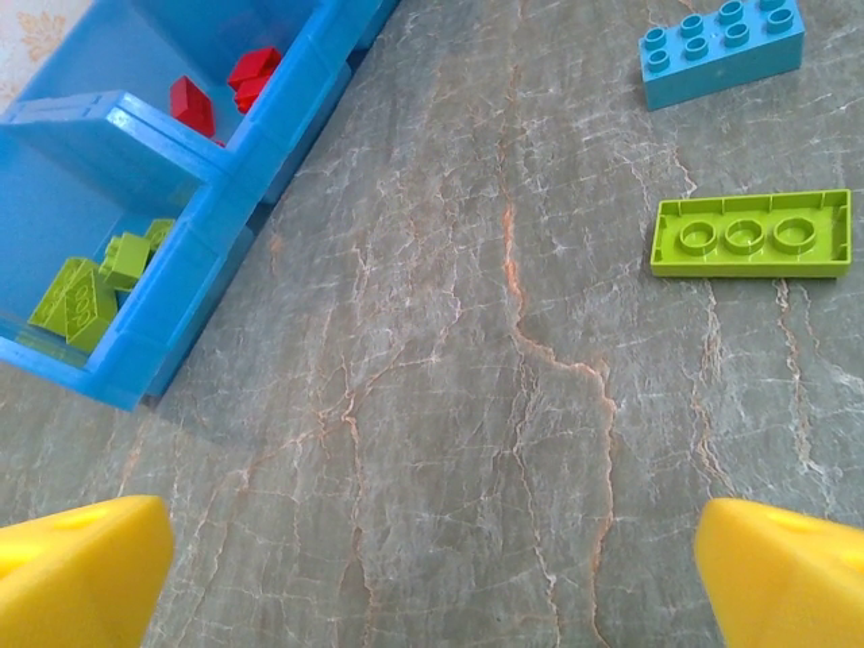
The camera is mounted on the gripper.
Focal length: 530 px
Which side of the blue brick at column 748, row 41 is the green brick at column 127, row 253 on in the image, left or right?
Left.

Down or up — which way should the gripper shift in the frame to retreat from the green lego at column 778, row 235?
Down.

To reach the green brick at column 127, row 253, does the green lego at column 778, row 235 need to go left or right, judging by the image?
Left.

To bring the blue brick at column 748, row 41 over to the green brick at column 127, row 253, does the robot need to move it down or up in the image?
Down.

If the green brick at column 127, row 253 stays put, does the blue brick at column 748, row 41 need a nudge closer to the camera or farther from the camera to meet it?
Farther.

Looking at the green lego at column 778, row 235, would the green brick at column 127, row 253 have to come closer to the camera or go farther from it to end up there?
Closer.

